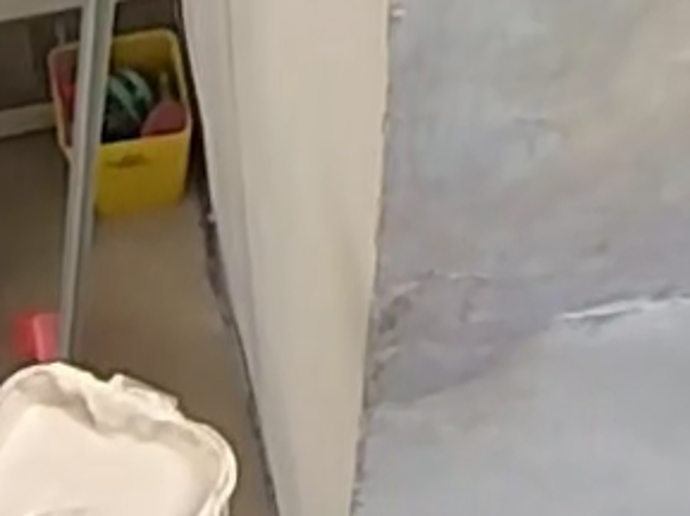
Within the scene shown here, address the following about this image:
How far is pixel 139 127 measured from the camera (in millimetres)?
1692

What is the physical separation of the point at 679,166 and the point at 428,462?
25.8 cm

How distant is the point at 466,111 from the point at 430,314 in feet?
0.480

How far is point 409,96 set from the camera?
1.590 ft

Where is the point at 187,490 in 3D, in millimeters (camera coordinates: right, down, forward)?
(-56, 83, 532)

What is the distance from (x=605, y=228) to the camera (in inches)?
23.78

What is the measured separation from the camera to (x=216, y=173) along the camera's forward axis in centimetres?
178.4

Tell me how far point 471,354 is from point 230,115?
112.9 cm

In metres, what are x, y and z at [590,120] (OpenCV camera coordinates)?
(0.084, -0.047, 0.528)

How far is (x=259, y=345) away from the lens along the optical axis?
5.918 ft

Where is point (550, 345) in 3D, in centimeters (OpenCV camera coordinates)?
(9.2, 3.9, 68.1)

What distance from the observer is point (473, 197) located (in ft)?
1.788

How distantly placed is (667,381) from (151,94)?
1040mm

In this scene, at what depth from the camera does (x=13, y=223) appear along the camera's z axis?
5.795ft

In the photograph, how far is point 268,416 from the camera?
1.806m

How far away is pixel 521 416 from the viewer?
0.744 m

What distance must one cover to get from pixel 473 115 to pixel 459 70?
2.9 centimetres
